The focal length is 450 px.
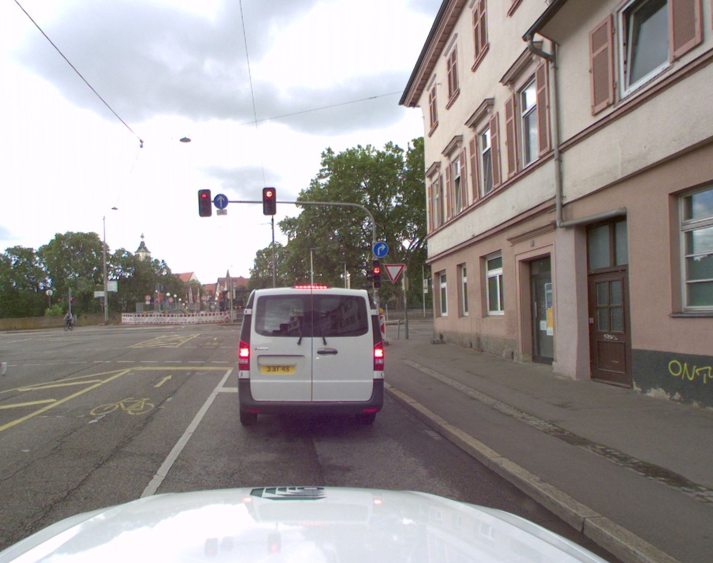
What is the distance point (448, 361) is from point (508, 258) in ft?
10.2

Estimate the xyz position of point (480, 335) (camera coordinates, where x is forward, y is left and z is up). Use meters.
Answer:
(14.82, -3.67, -1.69)

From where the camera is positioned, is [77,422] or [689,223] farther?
[689,223]

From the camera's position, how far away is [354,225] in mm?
46342

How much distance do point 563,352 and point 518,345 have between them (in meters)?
2.01

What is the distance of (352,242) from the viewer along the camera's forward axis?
44439 mm

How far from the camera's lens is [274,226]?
1803 inches

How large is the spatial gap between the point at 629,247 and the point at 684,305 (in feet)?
4.18

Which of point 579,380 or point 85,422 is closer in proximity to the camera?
point 85,422

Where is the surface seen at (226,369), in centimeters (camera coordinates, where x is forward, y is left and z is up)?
(1115, 339, -225)

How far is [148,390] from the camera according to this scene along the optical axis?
26.9 ft

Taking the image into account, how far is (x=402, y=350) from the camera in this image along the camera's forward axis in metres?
15.8

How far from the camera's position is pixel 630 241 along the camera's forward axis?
853 cm

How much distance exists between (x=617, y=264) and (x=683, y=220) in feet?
5.05

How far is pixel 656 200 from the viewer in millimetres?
8081

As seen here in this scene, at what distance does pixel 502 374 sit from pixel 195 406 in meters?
6.67

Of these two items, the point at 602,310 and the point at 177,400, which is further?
the point at 602,310

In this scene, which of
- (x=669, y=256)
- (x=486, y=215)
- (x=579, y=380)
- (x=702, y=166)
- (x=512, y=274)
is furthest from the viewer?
(x=486, y=215)

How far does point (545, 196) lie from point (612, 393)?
463cm

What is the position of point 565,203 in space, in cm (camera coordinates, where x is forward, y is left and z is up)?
(1021, -407, 152)

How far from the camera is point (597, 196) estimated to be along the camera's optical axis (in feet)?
30.8

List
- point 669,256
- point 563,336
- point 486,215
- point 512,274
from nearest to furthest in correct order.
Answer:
point 669,256, point 563,336, point 512,274, point 486,215

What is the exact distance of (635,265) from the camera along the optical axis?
8.43 m
